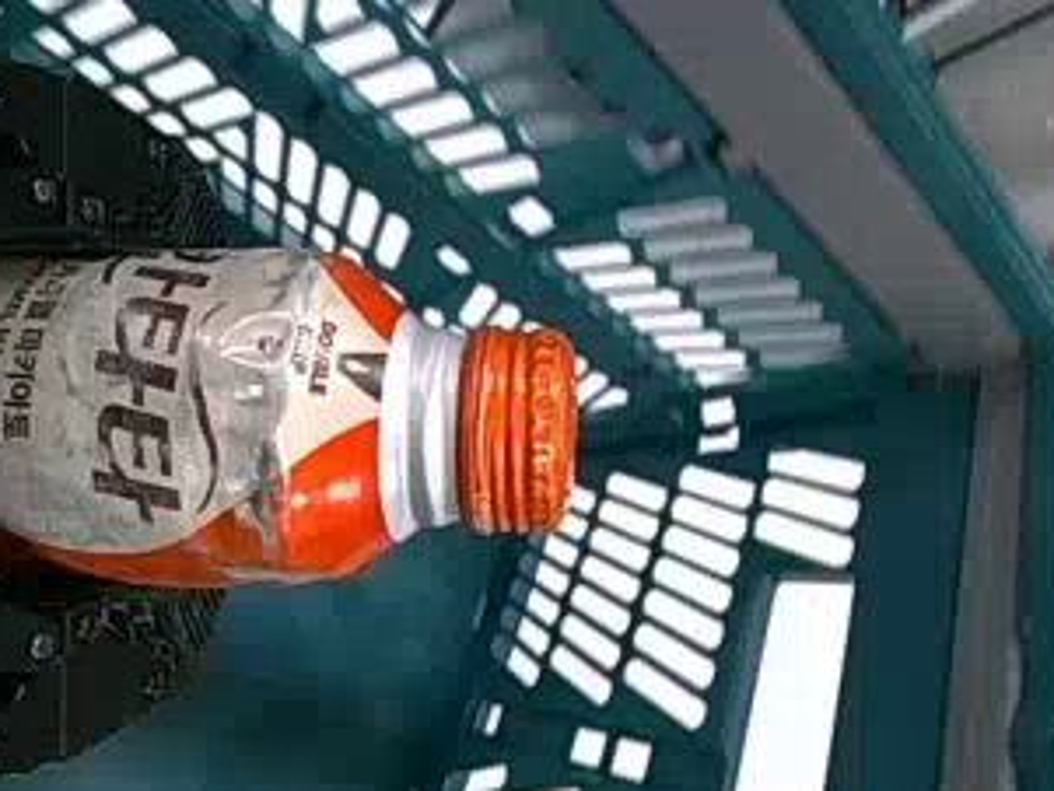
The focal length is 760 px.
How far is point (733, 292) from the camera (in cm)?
24.8
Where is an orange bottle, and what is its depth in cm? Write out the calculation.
Position in the image: (187, 418)
Edges: (222, 253), (222, 586)
Apparent size = 586 - 253 = 333 px
Physical size ≈ 5.9 cm
Depth = focal length · physical size / apparent size = 760 · 5.9 / 333 = 13.5 cm
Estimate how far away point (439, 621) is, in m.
0.36
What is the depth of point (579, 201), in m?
0.24
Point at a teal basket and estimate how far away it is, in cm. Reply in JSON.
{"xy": [607, 183], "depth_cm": 22.5}
